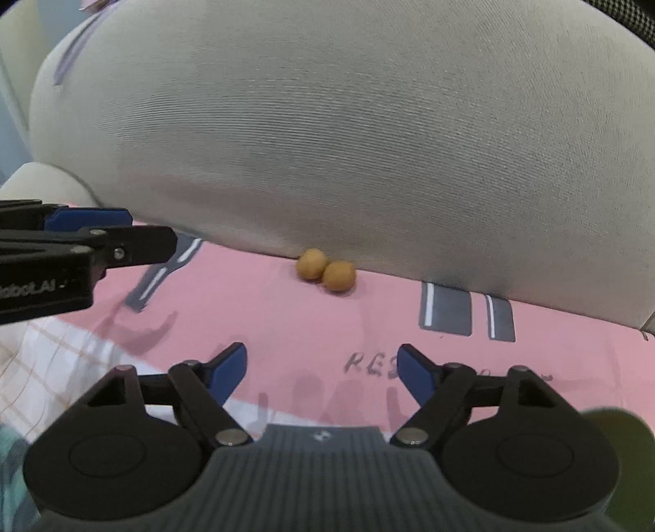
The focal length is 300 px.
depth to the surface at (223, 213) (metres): 0.271
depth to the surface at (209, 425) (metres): 0.059
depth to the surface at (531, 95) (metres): 0.145
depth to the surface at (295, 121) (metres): 0.204
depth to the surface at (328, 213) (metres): 0.241
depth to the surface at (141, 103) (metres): 0.226
